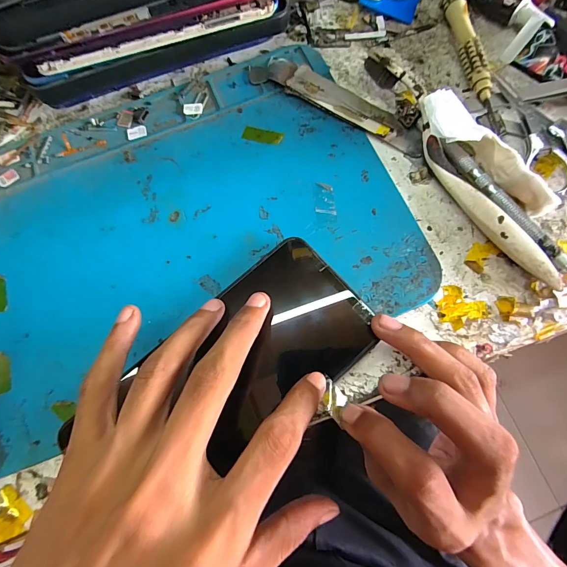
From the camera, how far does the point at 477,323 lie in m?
0.180

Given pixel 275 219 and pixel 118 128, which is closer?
pixel 275 219

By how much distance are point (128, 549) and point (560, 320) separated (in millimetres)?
219

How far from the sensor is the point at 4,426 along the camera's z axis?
177mm

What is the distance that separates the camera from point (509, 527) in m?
0.200

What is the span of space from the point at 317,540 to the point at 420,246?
341 mm

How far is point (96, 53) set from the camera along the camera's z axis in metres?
0.197

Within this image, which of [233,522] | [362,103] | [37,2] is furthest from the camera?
[362,103]

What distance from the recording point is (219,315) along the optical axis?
167 mm

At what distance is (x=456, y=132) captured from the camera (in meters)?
0.183

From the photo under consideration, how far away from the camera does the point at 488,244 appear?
7.58 inches

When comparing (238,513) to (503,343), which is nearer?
(238,513)

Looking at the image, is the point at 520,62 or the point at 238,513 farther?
the point at 520,62

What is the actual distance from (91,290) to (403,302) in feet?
0.583

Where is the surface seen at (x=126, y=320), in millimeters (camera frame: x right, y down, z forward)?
(-74, 17, 159)

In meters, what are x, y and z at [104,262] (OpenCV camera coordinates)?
(-0.106, -0.013, 0.200)

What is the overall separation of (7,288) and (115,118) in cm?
12.7

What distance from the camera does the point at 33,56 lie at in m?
0.188

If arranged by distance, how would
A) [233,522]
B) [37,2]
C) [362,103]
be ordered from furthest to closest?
[362,103] → [37,2] → [233,522]

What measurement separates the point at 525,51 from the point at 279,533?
319mm

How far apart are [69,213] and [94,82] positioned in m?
0.087

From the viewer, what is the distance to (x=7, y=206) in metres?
0.213

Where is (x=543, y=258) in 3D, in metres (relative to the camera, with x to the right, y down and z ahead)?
(0.134, -0.013, 0.173)
